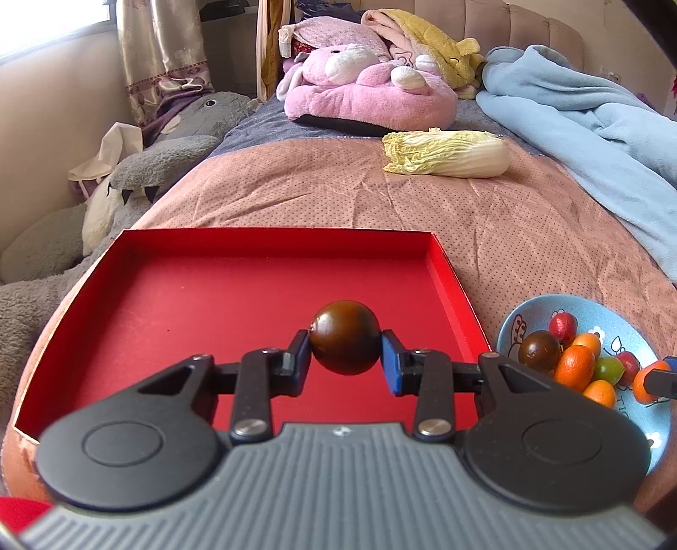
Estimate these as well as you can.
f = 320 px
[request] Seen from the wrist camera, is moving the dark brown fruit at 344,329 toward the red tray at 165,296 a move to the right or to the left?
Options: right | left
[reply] left
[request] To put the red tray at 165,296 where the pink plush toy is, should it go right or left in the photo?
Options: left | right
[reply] right
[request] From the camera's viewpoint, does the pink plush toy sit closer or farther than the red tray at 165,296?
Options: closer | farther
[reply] farther
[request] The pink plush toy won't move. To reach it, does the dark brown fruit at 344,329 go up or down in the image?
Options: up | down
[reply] up
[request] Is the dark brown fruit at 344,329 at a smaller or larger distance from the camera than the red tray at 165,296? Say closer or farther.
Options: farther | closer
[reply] closer
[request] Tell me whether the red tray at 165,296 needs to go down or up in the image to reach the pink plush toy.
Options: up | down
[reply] up
